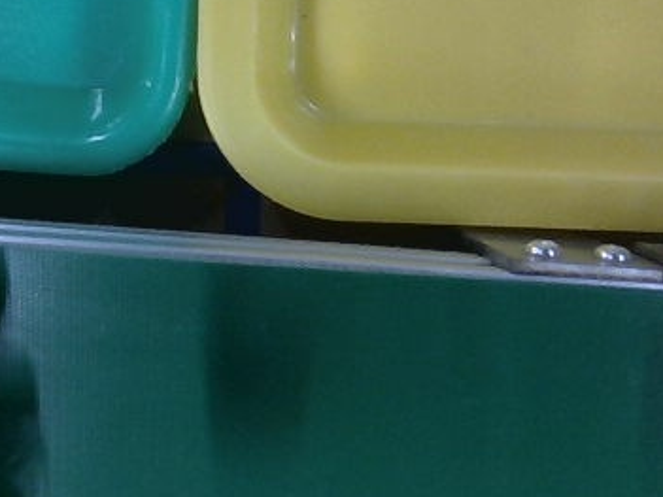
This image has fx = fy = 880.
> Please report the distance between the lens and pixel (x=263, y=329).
18.2 centimetres
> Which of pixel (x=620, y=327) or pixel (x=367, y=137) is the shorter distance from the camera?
Pixel (x=620, y=327)
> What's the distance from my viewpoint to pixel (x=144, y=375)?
18.2 centimetres
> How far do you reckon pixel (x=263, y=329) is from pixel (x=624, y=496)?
8.6 centimetres
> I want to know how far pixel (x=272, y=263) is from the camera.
18.0 centimetres
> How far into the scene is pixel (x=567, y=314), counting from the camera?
18.6 centimetres
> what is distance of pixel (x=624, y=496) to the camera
19.5 centimetres
